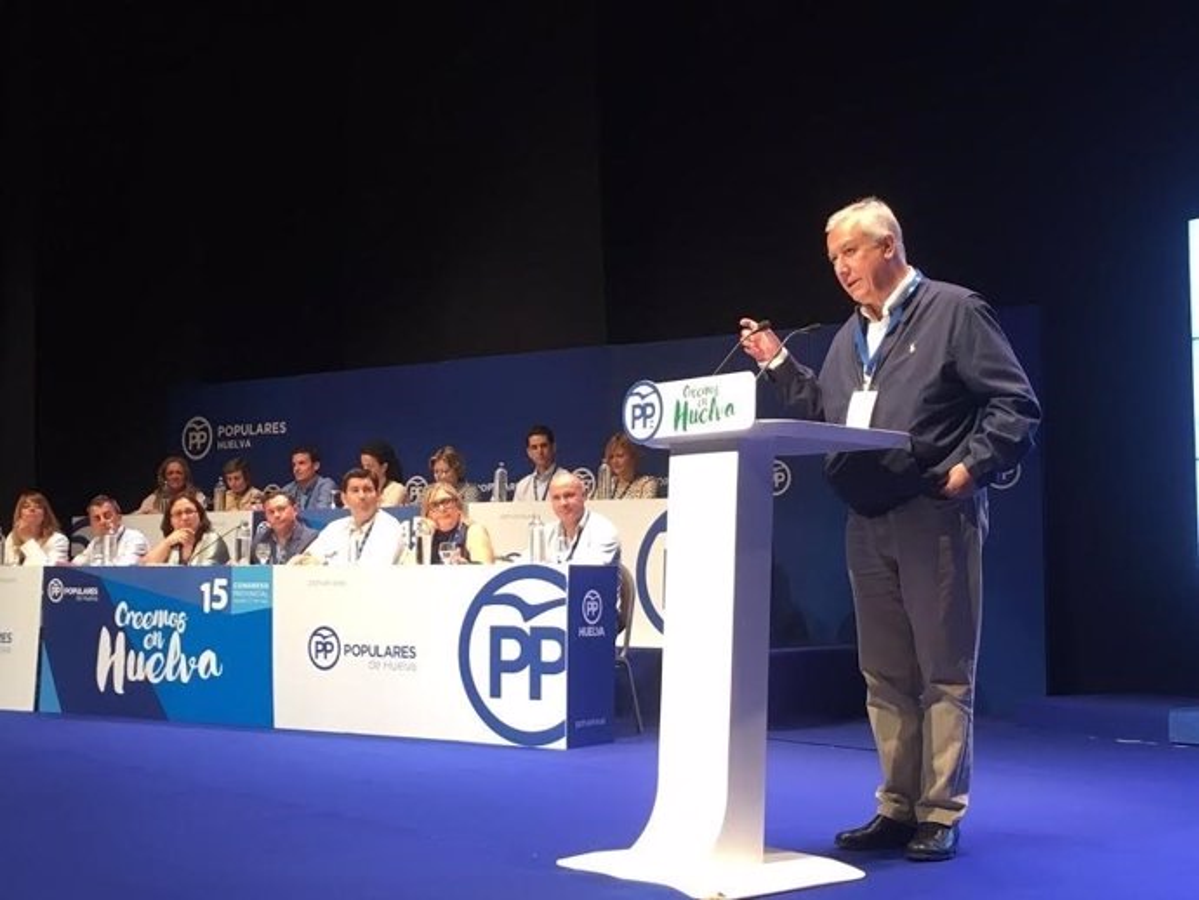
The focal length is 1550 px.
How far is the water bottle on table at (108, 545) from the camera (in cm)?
771.5
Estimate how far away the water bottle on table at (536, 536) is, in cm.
625.4
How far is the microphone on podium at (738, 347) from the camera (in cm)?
333.8
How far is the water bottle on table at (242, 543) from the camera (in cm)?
783.6
